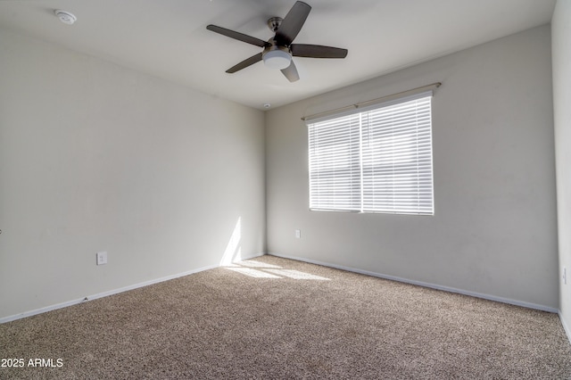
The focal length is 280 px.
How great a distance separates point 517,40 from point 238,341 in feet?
11.3

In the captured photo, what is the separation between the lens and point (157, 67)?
3100 millimetres

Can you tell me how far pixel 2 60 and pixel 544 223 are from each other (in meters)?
4.79

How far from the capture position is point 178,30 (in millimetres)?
2404

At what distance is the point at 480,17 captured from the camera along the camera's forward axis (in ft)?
7.50

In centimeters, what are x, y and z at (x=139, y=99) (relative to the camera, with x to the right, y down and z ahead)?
(-167, -104, 321)

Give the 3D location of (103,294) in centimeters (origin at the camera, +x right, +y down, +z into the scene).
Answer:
(-186, 107, 286)

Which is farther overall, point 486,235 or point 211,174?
point 211,174

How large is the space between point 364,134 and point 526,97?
1570 mm

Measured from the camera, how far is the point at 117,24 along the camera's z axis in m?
2.31

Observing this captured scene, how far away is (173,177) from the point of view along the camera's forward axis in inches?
138

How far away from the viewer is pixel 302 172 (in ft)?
13.9

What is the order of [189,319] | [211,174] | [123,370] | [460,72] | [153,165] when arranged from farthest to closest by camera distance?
[211,174] → [153,165] → [460,72] → [189,319] → [123,370]

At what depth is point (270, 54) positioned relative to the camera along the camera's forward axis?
85.3 inches

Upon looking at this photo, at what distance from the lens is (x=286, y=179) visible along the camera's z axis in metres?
4.43

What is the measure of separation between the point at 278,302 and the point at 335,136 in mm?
2300

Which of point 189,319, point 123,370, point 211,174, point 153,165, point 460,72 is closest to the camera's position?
point 123,370

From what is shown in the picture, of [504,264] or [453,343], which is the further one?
[504,264]

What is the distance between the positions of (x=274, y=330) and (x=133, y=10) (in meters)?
2.65

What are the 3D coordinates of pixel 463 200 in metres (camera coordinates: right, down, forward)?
(1.78, 0.10, 2.81)

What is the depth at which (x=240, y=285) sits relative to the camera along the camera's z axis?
317 centimetres

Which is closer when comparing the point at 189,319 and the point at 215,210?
the point at 189,319

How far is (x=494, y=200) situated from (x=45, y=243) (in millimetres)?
4150
